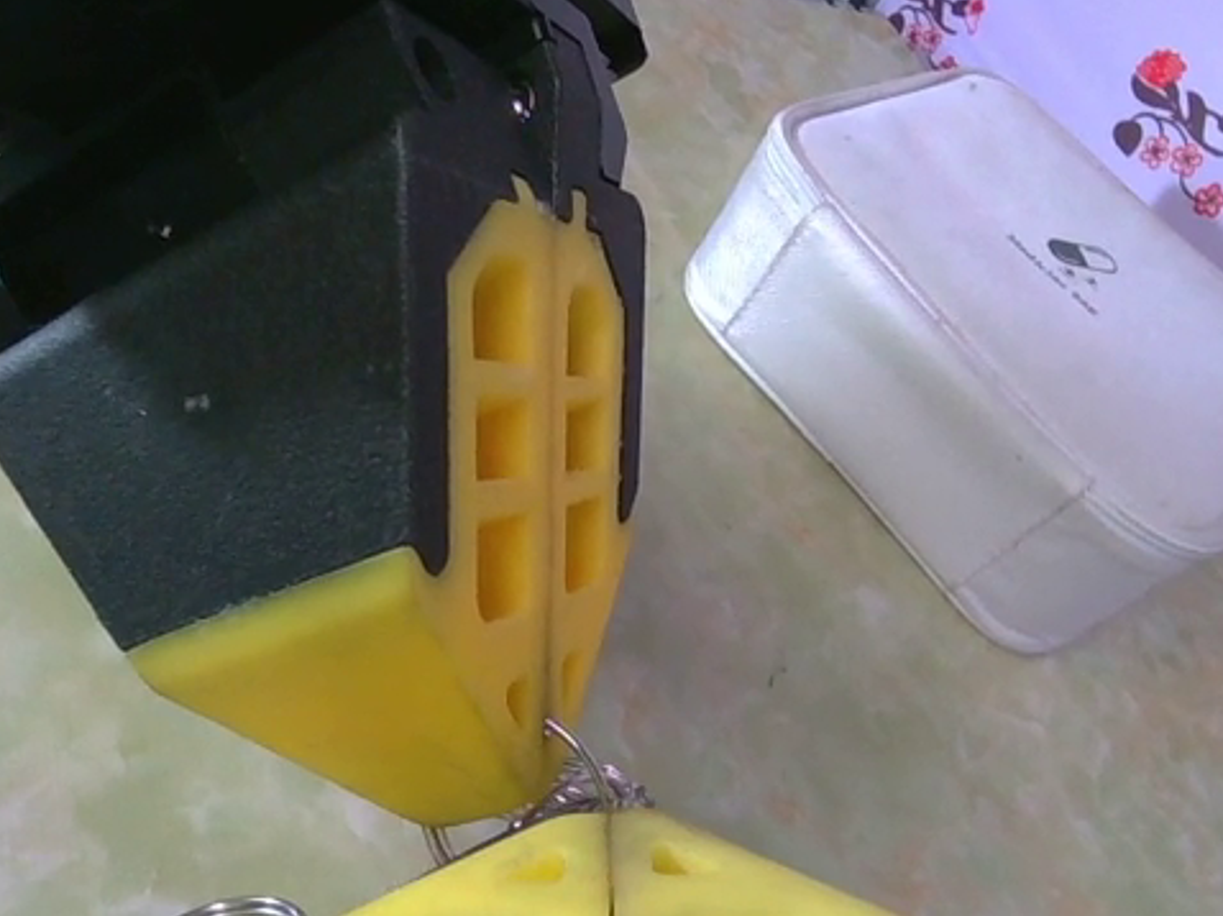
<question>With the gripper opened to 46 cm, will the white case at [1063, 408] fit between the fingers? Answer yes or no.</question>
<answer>yes</answer>
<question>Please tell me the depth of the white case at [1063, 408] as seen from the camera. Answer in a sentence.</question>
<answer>Measured from the camera, the white case at [1063, 408] is 38.9 cm away.</answer>
